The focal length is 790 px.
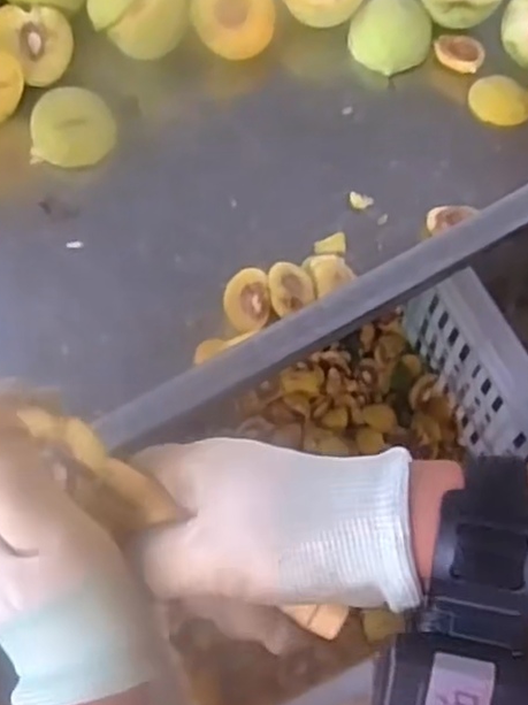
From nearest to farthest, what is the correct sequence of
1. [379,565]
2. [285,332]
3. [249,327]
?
1. [379,565]
2. [285,332]
3. [249,327]

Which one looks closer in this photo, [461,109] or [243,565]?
[243,565]

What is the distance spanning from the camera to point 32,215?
535mm

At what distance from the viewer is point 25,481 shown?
0.275m

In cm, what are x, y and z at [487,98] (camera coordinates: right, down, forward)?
(15.6, -17.7, 57.5)

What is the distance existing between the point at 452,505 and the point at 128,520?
126 mm

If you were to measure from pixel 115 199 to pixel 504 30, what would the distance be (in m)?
0.298

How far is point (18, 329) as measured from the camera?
0.494 metres

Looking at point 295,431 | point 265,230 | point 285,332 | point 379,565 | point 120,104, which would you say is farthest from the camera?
point 295,431

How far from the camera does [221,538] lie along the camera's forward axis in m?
0.277

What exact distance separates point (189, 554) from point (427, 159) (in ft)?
1.208

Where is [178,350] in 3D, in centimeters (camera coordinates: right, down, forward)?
(-5.2, -0.1, 48.6)

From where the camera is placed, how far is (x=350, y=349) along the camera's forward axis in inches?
30.07

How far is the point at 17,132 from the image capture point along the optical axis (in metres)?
0.570

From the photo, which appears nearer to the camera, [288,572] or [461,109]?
[288,572]

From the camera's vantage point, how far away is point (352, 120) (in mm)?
568

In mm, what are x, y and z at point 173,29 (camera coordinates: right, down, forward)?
(-65, -227, 576)

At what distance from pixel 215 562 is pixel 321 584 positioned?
39mm

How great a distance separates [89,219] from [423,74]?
0.862 feet

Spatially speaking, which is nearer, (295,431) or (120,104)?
(120,104)

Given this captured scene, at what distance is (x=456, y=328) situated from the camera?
0.674 metres

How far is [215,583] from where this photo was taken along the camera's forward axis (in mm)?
278

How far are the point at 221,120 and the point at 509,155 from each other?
0.200 m
